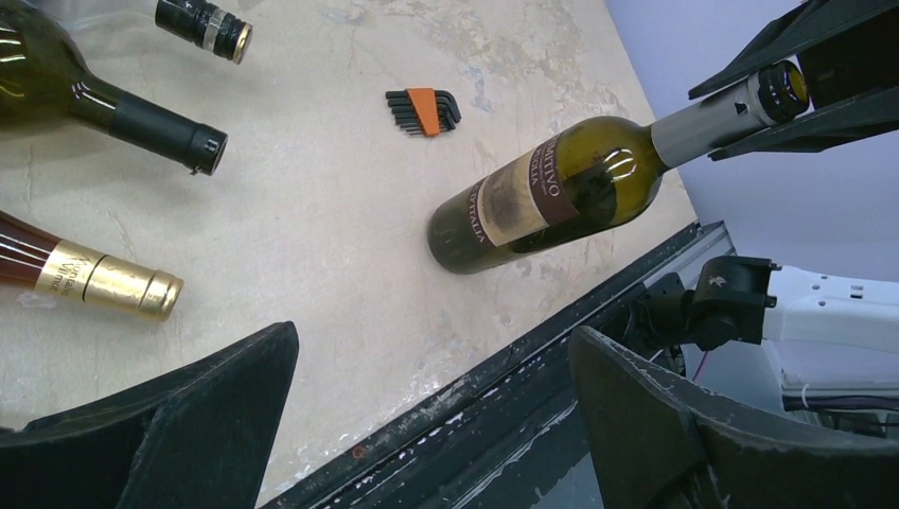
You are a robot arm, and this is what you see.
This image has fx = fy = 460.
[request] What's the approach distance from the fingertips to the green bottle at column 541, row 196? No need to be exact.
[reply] I'd say 6 inches.
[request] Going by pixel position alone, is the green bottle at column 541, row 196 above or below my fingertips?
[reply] In the photo, the green bottle at column 541, row 196 is above the fingertips.
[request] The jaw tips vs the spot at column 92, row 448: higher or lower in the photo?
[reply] In the photo, the jaw tips appear higher than the spot at column 92, row 448.
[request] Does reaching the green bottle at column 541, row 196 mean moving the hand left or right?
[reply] Right, judging by the image.
